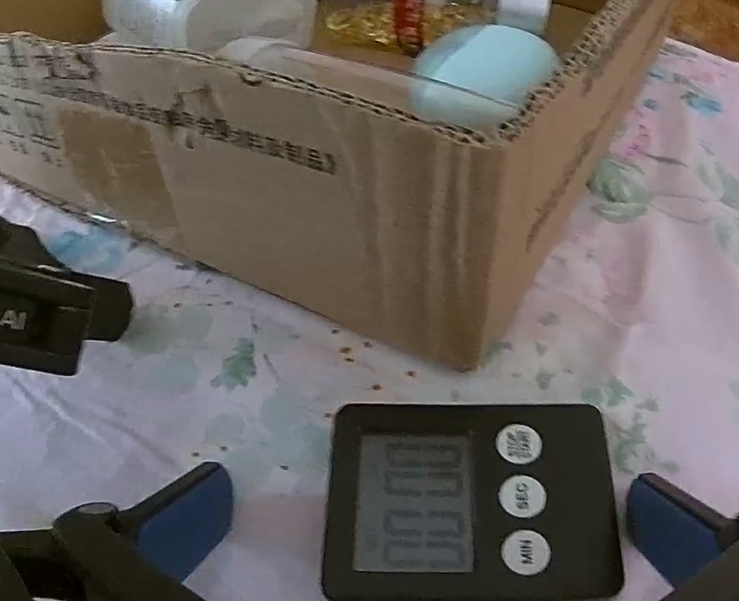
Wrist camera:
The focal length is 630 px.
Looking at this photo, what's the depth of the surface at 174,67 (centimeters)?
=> Roughly 13.7 centimeters.
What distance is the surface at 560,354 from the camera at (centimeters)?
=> Roughly 17.4 centimeters.
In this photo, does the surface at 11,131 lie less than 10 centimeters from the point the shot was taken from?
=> No.
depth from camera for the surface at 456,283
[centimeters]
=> Roughly 14.0 centimeters.
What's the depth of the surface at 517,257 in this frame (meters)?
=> Roughly 0.151 meters.
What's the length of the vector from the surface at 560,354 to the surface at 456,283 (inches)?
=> Roughly 2.0 inches.
